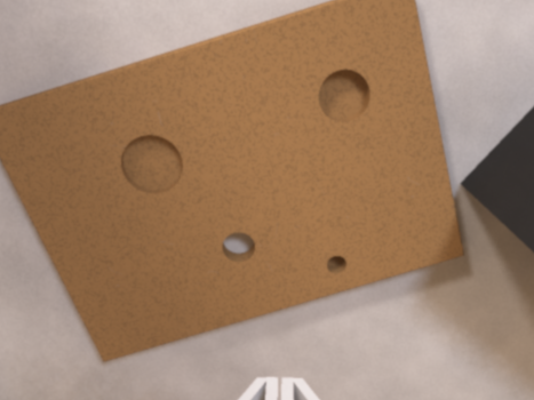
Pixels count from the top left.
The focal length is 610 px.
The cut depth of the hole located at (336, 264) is 0.7 cm.
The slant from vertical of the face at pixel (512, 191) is 0°.
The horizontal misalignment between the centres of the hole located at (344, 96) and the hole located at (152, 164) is 7.2 cm.
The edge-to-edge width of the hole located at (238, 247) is 1.2 cm.
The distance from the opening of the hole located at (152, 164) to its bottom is 0.4 cm.
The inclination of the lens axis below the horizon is 70°.
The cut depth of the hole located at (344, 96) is 0.6 cm.
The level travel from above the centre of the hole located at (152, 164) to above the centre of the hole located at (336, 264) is 7.9 cm.
